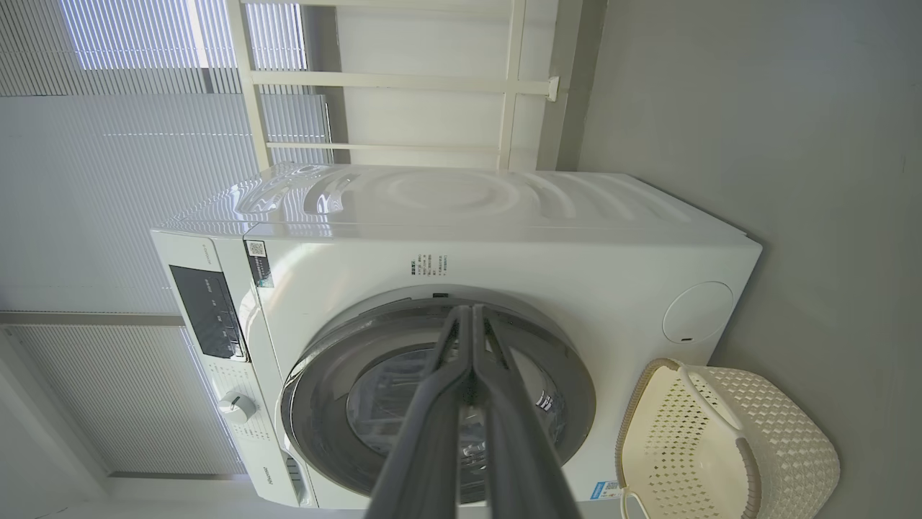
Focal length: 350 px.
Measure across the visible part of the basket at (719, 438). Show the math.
True span ≈ 26.9 cm
Endpoints: (618, 438), (827, 438)
Apparent span = 827 - 618 = 209 px
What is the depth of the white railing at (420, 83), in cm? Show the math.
True span ≈ 86.5 cm
Endpoints: (240, 85), (557, 82)
Apparent span = √((557 - 240)² + (85 - 82)²) = 317 px
Depth = focal length × true span / apparent span = 350 × 86.5 / 317 = 95.5 cm
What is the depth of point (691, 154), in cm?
62.0
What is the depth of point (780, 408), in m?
0.38
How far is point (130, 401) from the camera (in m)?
1.49
